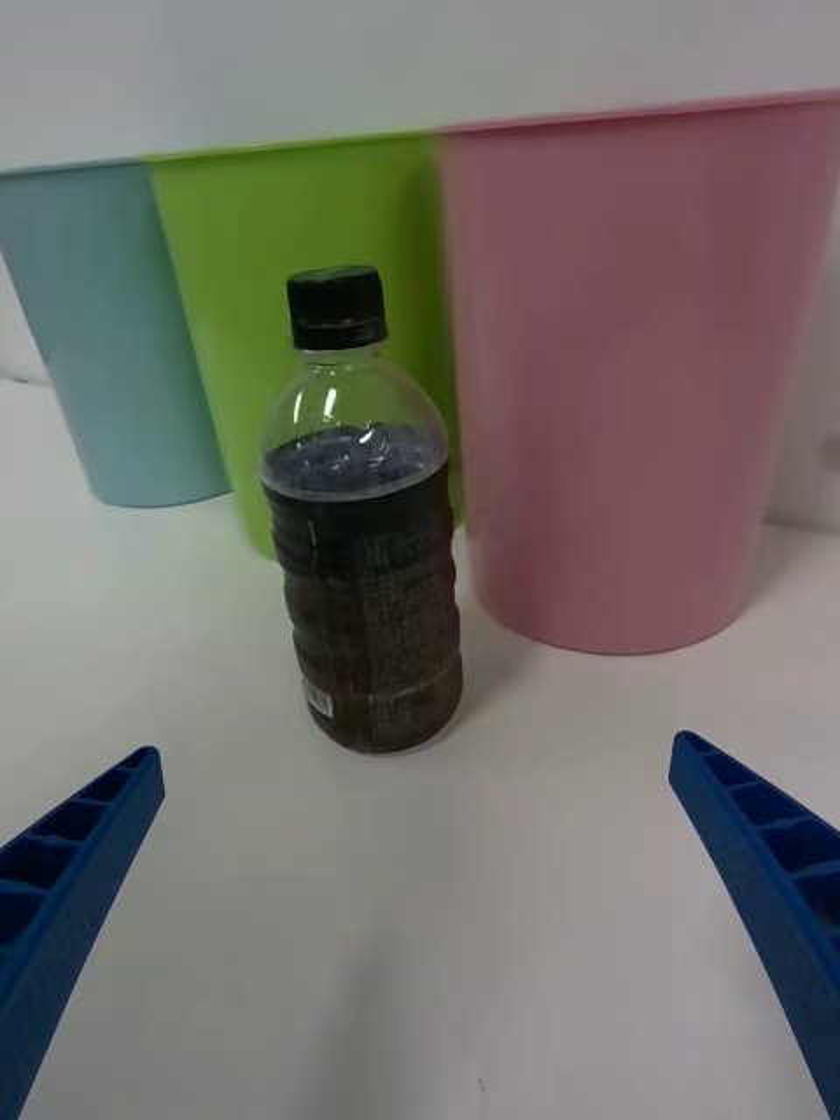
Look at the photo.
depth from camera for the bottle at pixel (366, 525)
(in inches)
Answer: 9.0 inches
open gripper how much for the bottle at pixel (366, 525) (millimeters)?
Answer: 63 millimeters
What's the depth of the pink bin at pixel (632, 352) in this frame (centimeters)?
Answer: 25.1 centimeters
